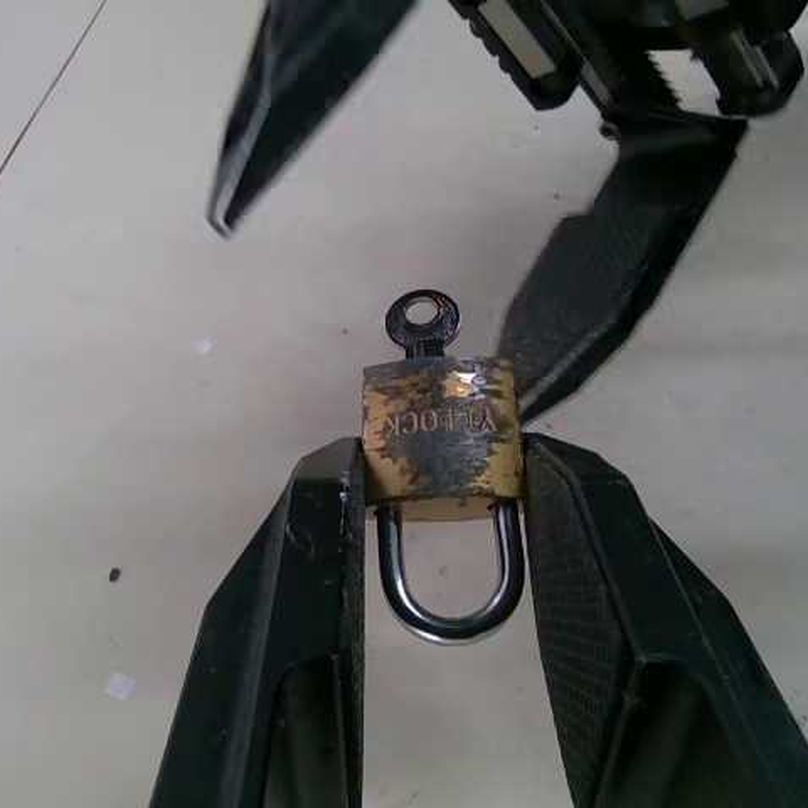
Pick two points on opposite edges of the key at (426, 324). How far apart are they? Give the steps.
Physical size ≈ 1.2 cm
Edge pixels: (386, 324), (458, 324)
Apparent size = 458 - 386 = 72 px
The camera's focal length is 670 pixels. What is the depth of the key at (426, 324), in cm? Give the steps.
Distance = focal length * physical size / apparent size = 670 * 1.2 / 72 = 11.2 cm
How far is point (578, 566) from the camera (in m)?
0.07
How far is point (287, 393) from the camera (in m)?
0.17
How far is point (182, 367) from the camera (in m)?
0.18
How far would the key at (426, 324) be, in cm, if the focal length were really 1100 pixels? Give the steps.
Distance = focal length * physical size / apparent size = 1100 * 1.2 / 72 = 18.3 cm
